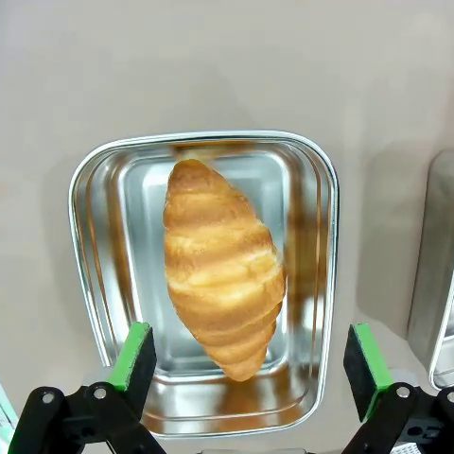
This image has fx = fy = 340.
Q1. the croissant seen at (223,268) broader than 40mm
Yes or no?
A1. Yes

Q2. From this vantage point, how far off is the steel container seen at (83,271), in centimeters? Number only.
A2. 15.5

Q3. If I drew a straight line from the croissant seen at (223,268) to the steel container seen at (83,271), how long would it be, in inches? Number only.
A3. 2.8

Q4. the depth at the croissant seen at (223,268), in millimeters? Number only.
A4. 175

